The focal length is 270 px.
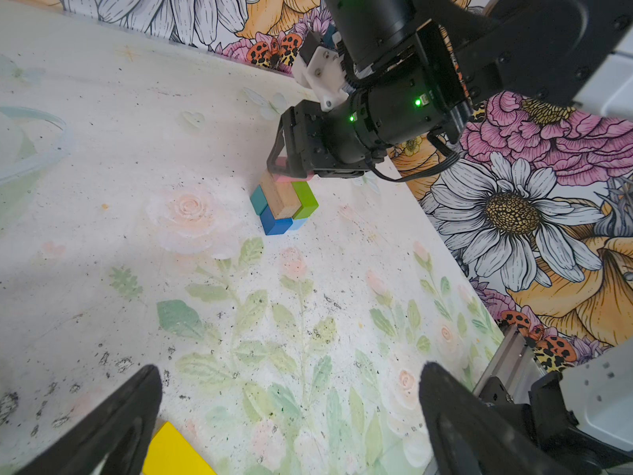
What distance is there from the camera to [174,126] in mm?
363

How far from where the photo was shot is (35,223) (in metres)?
0.22

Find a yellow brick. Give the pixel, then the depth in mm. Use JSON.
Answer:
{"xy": [172, 452], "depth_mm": 202}

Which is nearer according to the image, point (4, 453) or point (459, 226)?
point (4, 453)

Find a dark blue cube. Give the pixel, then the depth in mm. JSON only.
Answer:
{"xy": [276, 224], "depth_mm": 352}

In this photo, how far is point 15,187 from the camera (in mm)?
222

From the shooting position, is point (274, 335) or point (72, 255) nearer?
point (72, 255)

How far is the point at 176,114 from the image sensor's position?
1.230ft

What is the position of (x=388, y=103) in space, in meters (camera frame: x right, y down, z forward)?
(0.056, -0.101, 0.217)

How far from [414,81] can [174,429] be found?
1.022 ft

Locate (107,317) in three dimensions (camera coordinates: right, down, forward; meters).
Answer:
(-0.187, 0.067, 0.223)

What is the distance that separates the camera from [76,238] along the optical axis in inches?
9.22

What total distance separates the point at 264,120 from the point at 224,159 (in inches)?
5.84

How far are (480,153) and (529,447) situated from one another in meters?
0.72

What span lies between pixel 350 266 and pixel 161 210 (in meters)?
0.28

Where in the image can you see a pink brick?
[281, 168]

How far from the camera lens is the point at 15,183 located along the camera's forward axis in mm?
223

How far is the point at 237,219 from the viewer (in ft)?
1.16

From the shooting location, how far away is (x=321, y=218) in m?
0.46

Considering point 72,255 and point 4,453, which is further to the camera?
point 72,255
